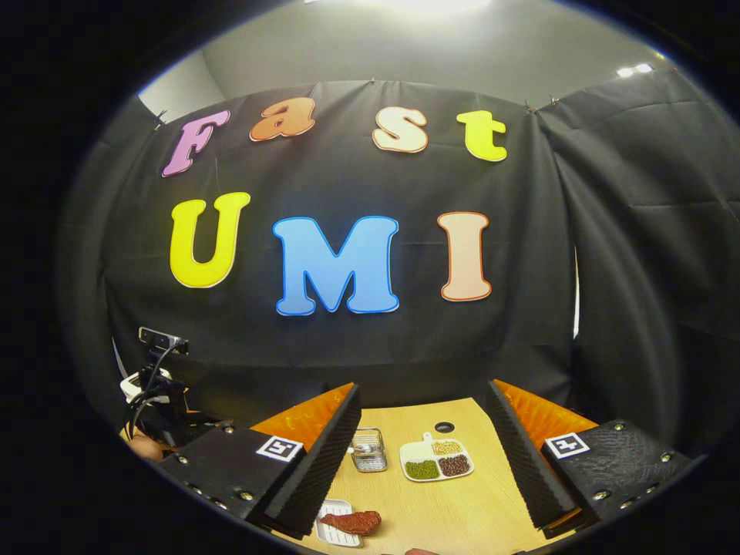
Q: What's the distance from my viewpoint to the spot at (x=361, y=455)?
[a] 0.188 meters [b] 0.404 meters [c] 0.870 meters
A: b
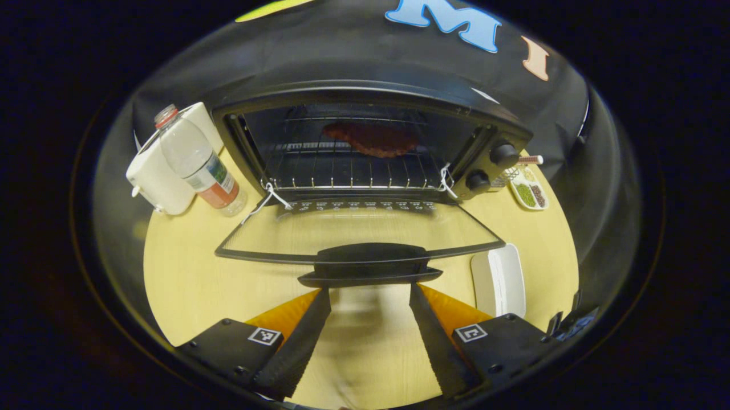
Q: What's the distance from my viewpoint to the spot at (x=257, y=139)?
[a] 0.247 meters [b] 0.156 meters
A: b
